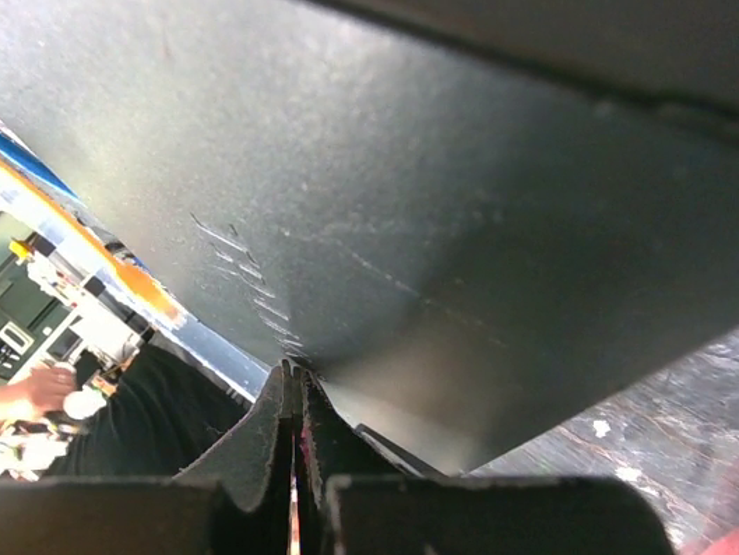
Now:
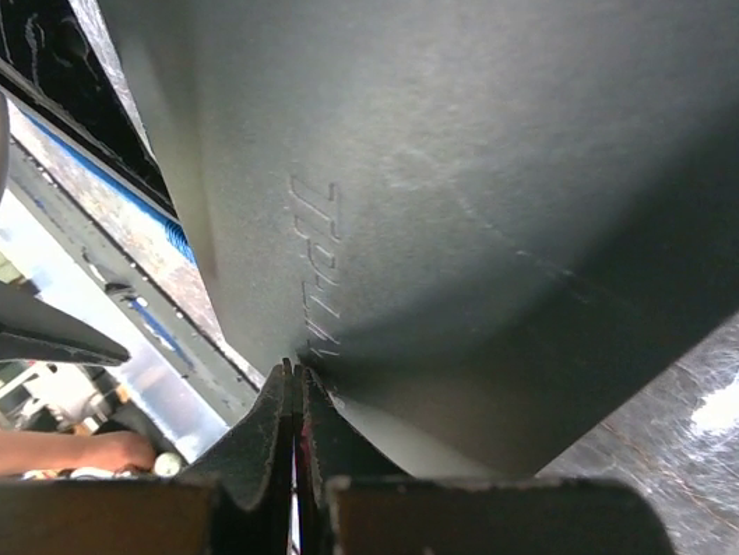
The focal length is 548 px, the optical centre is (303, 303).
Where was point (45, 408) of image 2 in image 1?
[89, 354]
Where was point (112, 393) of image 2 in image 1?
[147, 331]
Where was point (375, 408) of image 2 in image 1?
[343, 380]
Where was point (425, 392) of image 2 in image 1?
[377, 375]
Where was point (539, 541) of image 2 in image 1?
on the gripper
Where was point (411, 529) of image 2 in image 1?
on the gripper
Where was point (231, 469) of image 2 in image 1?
on the gripper
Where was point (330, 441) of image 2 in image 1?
on the gripper
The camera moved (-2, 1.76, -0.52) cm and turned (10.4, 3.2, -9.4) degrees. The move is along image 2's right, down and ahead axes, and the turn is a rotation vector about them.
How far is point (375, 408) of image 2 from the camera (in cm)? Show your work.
Match in image 1: (343, 380)
Lens distortion: small
With the camera's turn undone = (343, 380) rotated by (-10.4, -3.2, 9.4) degrees = (291, 488)
Disparity in x = 291 - 375 = -84 px
Pixels from centre = 291 - 303 = -12 px
Depth = (focal length · move right - pixels from centre · move ahead) / disparity = (548 · (-2) - (-12) · (-0.52)) / (-84) = (-1096 - 6.24) / (-84) = -1102.24 / (-84) = 13.1 cm
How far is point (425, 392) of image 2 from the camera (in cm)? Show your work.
Match in image 1: (377, 375)
Lens distortion: small
With the camera's turn undone = (377, 375) rotated by (-10.4, -3.2, 9.4) degrees = (327, 488)
Disparity in x = 327 - 425 = -98 px
Pixels from centre = 327 - 303 = 24 px
Depth = (focal length · move right - pixels from centre · move ahead) / disparity = (548 · (-2) - 24 · (-0.52)) / (-98) = (-1096 - (-12.48)) / (-98) = -1083.52 / (-98) = 11.1 cm
